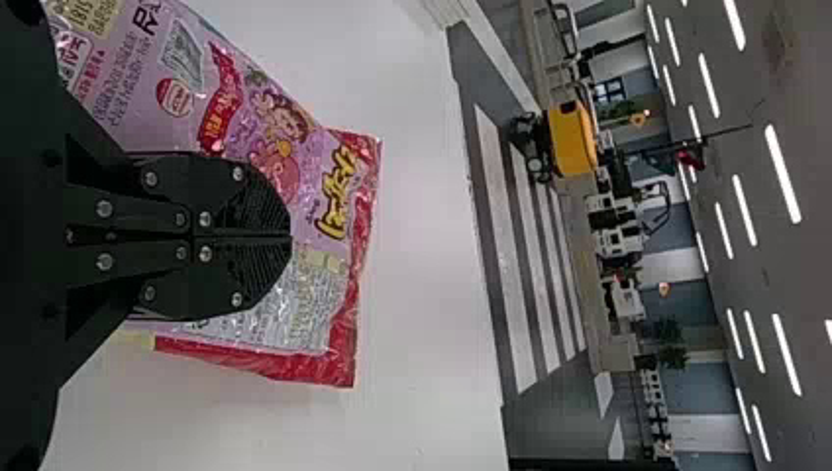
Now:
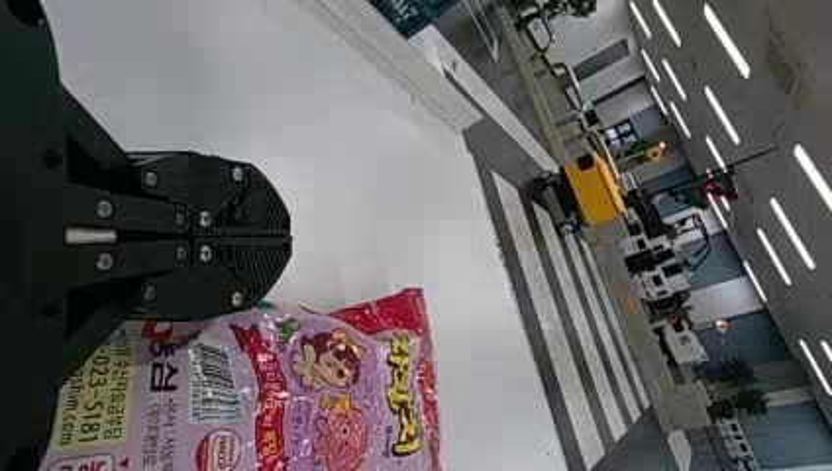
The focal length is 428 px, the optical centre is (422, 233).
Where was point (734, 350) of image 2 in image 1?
[670, 311]
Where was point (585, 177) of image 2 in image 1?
[565, 124]
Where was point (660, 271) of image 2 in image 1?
[619, 231]
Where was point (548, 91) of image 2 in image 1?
[545, 32]
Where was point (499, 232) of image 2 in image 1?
[472, 165]
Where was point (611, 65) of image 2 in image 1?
[614, 17]
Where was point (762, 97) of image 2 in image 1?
[750, 72]
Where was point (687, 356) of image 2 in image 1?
[627, 311]
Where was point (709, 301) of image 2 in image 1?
[657, 265]
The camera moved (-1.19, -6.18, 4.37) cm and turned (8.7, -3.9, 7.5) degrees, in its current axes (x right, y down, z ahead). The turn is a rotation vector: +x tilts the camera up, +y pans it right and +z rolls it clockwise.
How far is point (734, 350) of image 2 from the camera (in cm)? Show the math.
Match in image 1: (670, 311)
Lens distortion: small
Without the rotation = (670, 311) rotated by (-8.7, 3.9, -7.5) degrees = (734, 347)
Disparity in y = 347 - 350 = -3 px, too small to triangulate
Depth by eye ~ 1248.5 cm
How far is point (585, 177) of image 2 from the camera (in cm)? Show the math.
Match in image 1: (565, 124)
Lens distortion: small
Without the rotation = (565, 124) rotated by (-8.7, 3.9, -7.5) degrees = (582, 170)
Disparity in y = 170 - 177 = -7 px, too small to triangulate
Depth by eye ~ 438.2 cm
